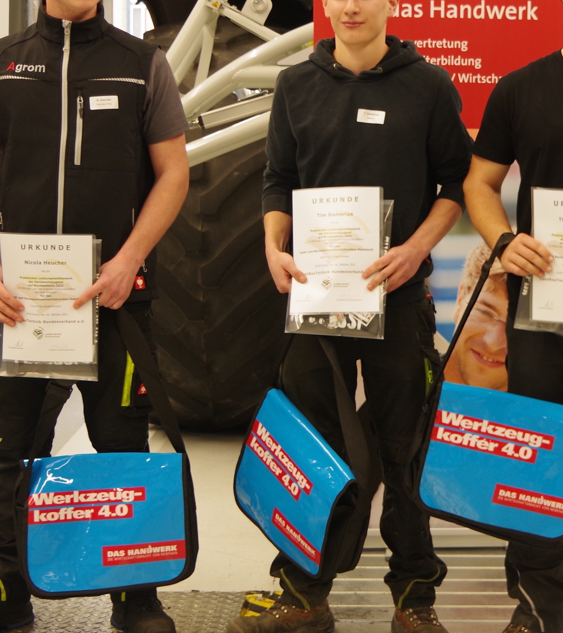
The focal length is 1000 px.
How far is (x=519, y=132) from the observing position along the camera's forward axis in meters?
2.21

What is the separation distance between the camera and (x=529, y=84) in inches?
86.9

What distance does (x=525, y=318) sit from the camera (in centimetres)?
221

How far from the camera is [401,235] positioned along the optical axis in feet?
7.44

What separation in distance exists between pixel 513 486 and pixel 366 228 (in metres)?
0.65

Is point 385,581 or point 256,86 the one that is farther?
point 256,86

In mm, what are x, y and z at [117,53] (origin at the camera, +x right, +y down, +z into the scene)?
(-391, -627, 2362)

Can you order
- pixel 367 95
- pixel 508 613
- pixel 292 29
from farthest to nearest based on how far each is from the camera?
1. pixel 292 29
2. pixel 508 613
3. pixel 367 95

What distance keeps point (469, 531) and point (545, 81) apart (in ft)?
4.80

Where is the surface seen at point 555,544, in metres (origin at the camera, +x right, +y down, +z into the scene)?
(0.60, 0.50, 2.21)

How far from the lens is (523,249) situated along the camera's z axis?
2.14m

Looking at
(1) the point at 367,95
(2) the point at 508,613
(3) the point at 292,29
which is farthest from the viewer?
(3) the point at 292,29

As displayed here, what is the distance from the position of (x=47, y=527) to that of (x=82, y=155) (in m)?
0.86

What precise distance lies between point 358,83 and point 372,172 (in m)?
0.21

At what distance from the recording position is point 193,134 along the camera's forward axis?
359cm

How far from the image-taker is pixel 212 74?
3214 millimetres

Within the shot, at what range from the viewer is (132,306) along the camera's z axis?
2.43 m

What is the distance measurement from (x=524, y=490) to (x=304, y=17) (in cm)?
212

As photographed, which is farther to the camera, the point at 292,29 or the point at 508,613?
the point at 292,29

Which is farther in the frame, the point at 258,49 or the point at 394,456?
the point at 258,49

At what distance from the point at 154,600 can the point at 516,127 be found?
1451mm

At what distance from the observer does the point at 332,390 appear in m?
2.40

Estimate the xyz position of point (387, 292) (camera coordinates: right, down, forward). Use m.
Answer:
(0.24, -0.06, 2.30)
